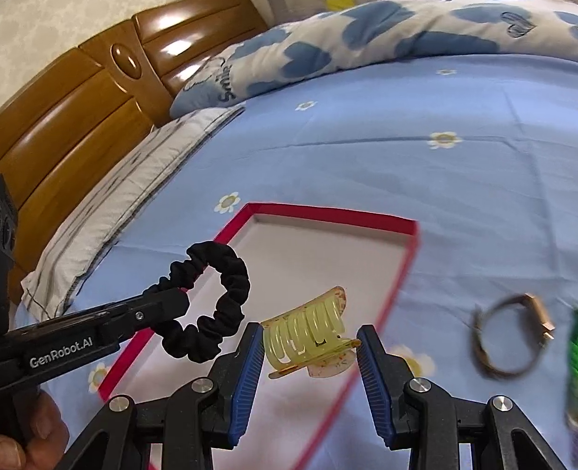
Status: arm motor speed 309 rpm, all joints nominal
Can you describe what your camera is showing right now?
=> Black gripper jaws are over a bed with a blue floral sheet, with a red-rimmed white tray, a braided black band, a pale coiled object and a few other small items in view.
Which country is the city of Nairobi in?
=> Nairobi is in Kenya.
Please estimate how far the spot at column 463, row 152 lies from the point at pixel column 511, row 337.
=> About 23.2 cm.
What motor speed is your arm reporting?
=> 309 rpm
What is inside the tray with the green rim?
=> The tray's rim is red, not green.
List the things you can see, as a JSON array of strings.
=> ["black gripper jaws", "red-rimmed white tray", "black braided band", "pale yellow coiled object", "brown curved band", "green object at the right edge", "blue floral sheet", "blue and white patterned fabric", "brown padded headboard"]
